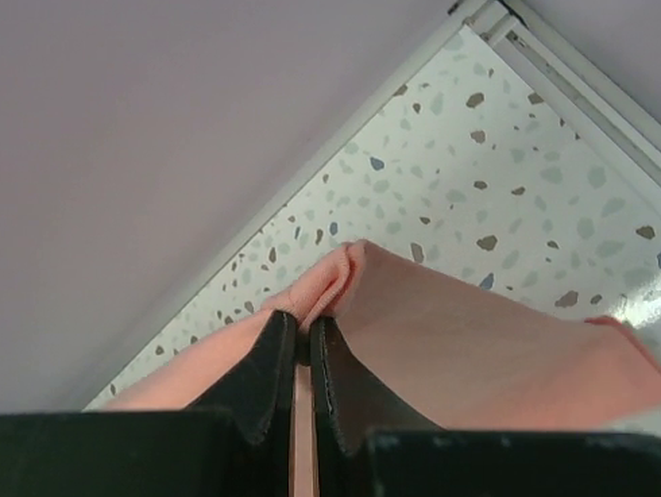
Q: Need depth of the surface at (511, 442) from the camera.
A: It's about 1.3 inches away.
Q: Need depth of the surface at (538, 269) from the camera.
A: It's about 19.3 inches away.
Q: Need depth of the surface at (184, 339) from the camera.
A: It's about 29.4 inches away.
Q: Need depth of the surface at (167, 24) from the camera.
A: It's about 17.7 inches away.
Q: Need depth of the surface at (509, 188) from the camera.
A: It's about 20.3 inches away.
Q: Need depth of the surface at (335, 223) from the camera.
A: It's about 24.6 inches away.
